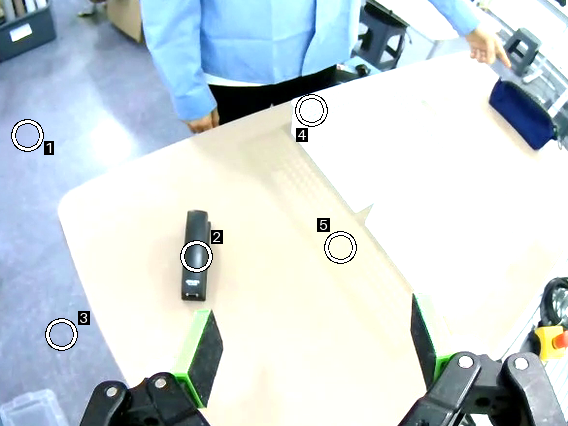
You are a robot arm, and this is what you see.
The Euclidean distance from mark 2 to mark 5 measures 220 millimeters.
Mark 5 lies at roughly 536 millimeters from the camera.
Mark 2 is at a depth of 440 millimeters.
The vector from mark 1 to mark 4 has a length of 1822 millimeters.
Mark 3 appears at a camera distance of 1156 millimeters.
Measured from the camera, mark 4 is 606 millimeters away.
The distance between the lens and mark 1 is 1591 millimeters.
